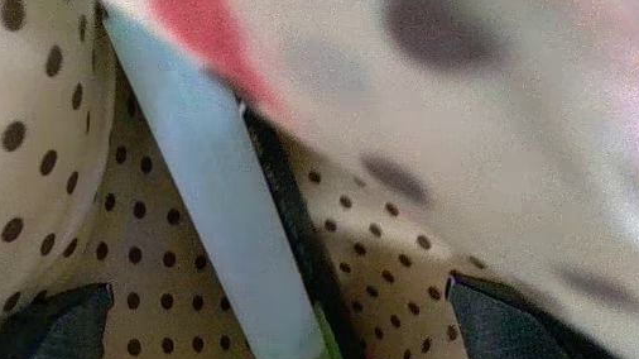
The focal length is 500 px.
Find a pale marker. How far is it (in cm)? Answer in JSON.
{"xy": [232, 247], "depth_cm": 10.3}
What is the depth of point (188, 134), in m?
0.090
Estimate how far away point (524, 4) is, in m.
0.039
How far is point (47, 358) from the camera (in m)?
0.071
